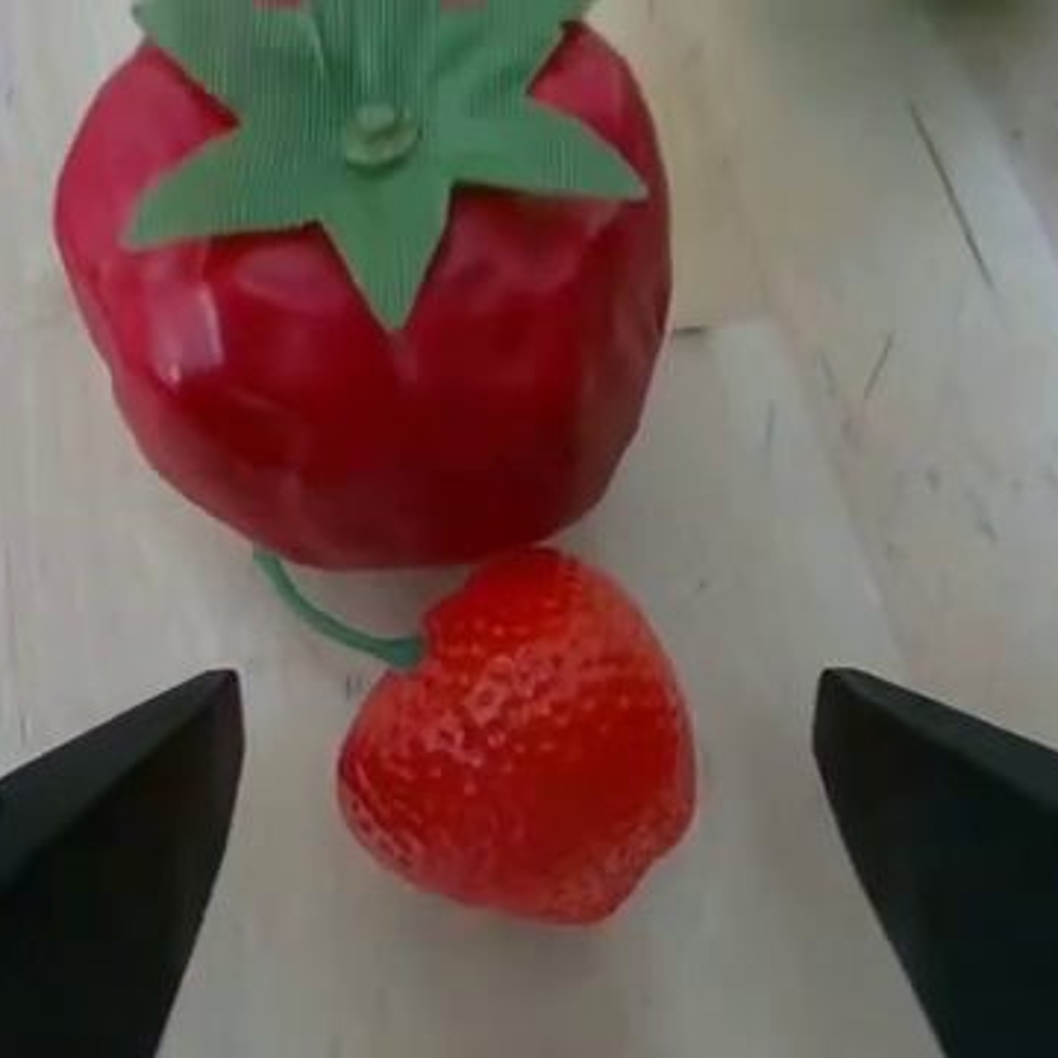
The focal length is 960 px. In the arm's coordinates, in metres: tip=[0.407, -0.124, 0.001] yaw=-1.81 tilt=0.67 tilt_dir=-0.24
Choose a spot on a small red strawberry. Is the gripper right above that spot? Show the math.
Small red strawberry: at (521, 736)
Spot straight below the gripper: (537, 704)
Gap right in the image ≈ -0.004 m
Gap up in the image ≈ -0.005 m
Image right, in the arm's axes = (cos(yaw), sin(yaw)) = (cos(-1.81), sin(-1.81)) = (-0.237, -0.972)
Image up, in the arm's axes = (-sin(yaw), cos(yaw)) = (0.972, -0.237)
Move = gap right × image right + gap up × image up = -0.004 × (-0.237, -0.972) + (-0.005) × (0.972, -0.237) = (-0.004, 0.005) m
New position = tip + move = (0.407, -0.124) + (-0.004, 0.005) = (0.403, -0.119) m
Length of the move = √((-0.004)² + 0.005²) = 0.006 m
Lined up (within 0.02 m)? 0.006 < 0.02, so yes
